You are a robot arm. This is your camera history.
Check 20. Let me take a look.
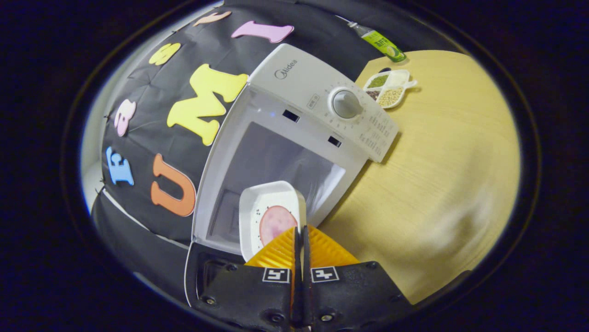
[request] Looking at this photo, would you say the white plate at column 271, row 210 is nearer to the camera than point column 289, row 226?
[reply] nope
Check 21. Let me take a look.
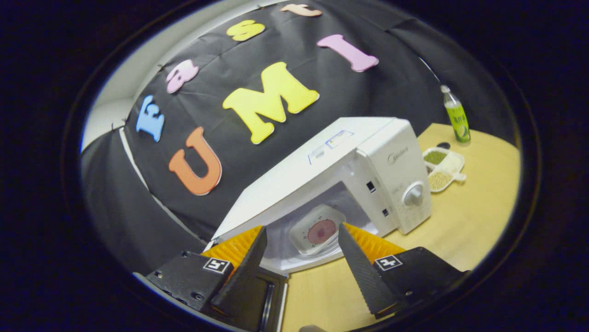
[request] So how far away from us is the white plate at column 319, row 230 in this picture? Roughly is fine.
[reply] 36 cm
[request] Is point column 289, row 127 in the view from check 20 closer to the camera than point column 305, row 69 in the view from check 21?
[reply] yep
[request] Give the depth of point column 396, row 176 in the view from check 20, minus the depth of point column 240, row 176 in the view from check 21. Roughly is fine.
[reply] -46 cm
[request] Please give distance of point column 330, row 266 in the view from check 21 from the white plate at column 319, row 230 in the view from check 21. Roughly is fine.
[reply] 12 cm
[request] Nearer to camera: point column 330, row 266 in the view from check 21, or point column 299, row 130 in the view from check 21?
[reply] point column 330, row 266 in the view from check 21
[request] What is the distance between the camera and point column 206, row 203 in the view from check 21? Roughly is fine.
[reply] 68 cm
